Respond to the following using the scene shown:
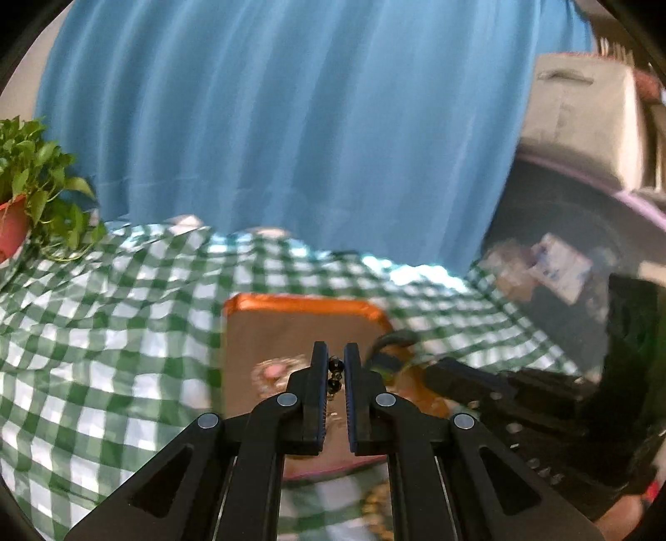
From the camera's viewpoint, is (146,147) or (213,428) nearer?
(213,428)

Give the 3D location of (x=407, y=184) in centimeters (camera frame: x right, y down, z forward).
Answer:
(15.4, -20.3, 49.9)

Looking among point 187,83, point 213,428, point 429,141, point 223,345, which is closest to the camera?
point 213,428

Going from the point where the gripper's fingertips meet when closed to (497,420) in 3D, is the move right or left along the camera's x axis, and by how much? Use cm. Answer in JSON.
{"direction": "right", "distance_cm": 8.2}

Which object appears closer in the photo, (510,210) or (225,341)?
(225,341)

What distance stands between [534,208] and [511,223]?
0.09 m

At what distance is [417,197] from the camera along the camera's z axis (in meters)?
0.52

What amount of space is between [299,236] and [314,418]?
20.12 inches

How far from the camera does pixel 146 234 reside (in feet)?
1.36

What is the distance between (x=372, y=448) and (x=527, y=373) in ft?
0.45

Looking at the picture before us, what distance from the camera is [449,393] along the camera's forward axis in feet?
0.42

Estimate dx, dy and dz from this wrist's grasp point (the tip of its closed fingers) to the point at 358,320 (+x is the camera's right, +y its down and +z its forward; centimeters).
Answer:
(3.9, 2.8, 27.5)

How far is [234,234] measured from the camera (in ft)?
1.70

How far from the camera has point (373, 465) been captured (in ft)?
0.63

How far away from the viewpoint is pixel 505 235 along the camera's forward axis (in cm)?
60.4

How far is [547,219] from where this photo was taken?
453 millimetres

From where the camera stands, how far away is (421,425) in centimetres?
6.3

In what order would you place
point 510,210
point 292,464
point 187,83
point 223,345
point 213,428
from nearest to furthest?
point 213,428, point 292,464, point 223,345, point 187,83, point 510,210

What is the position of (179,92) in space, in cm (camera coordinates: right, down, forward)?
(-29.4, -35.9, 31.9)

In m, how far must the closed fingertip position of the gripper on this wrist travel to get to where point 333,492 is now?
0.15

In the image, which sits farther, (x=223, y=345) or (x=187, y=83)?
(x=187, y=83)

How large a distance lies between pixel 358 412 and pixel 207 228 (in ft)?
1.68

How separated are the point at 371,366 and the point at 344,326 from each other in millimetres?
92

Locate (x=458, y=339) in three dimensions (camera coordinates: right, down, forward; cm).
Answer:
(22.6, 10.5, 41.7)

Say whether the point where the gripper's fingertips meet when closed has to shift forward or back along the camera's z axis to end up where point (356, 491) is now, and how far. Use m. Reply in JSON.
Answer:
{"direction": "forward", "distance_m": 0.036}

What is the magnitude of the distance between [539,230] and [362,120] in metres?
0.50

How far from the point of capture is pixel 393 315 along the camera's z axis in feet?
1.44
